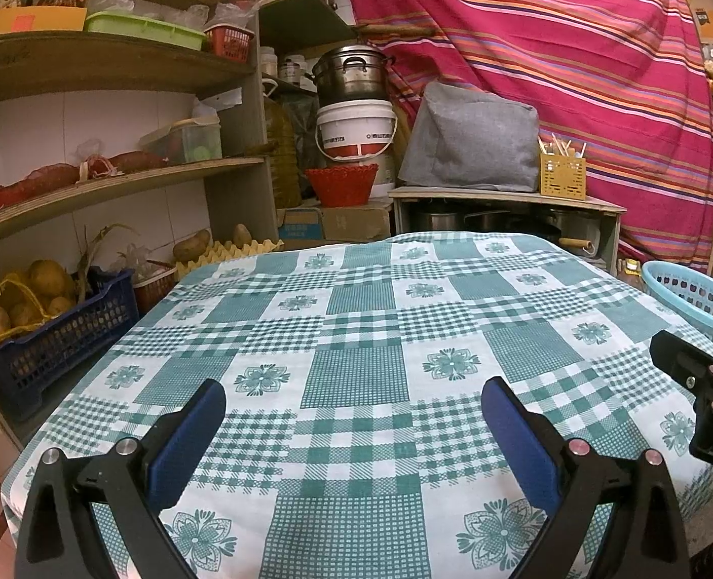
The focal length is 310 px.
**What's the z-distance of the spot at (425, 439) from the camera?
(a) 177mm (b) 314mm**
a

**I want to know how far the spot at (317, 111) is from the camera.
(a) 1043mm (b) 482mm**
a

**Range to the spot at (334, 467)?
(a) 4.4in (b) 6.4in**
b

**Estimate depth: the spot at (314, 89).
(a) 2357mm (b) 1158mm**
b

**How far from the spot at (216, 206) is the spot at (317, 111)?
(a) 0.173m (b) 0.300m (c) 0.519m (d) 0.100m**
c

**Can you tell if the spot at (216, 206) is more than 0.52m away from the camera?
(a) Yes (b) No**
a

